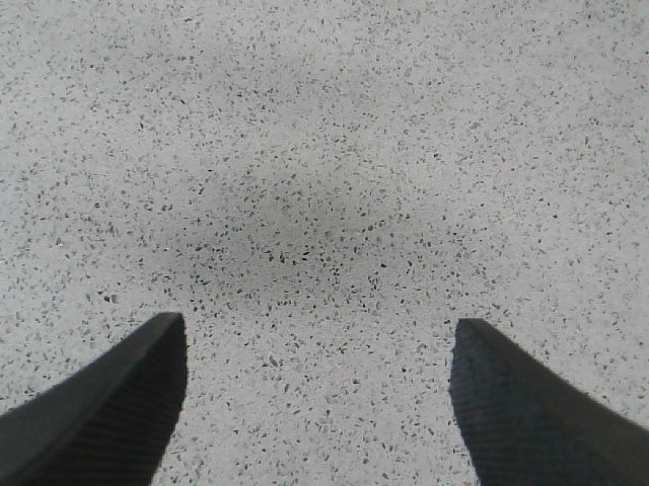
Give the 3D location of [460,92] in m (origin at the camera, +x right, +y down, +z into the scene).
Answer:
(0.079, -0.079, 0.285)

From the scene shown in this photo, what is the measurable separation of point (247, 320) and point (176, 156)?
95 mm

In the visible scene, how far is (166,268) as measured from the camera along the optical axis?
0.814ft

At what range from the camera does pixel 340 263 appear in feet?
0.830

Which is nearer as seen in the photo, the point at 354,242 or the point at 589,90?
the point at 354,242

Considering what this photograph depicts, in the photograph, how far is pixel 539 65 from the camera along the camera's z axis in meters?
0.292

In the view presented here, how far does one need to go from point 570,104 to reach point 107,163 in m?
0.256

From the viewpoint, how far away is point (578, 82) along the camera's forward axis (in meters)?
0.290

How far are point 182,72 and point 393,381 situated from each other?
199 mm

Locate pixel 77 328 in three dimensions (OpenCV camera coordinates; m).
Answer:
(-0.115, 0.046, 0.238)

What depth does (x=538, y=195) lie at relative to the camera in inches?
10.60

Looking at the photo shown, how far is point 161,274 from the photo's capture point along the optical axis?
0.247 m

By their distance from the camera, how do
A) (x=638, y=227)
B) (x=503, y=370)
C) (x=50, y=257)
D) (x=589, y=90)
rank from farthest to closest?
1. (x=589, y=90)
2. (x=638, y=227)
3. (x=50, y=257)
4. (x=503, y=370)

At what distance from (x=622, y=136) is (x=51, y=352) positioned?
318 millimetres

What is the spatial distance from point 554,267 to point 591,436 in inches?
8.12

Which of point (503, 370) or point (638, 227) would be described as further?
point (638, 227)

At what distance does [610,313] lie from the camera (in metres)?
0.253

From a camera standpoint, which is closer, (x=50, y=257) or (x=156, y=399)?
(x=156, y=399)

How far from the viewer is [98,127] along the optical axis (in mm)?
267

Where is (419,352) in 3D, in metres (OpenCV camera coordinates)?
(0.048, 0.059, 0.243)

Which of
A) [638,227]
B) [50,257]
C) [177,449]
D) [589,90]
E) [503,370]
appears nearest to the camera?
[503,370]

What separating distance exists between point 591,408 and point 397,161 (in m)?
0.203

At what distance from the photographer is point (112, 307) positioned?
0.242 meters
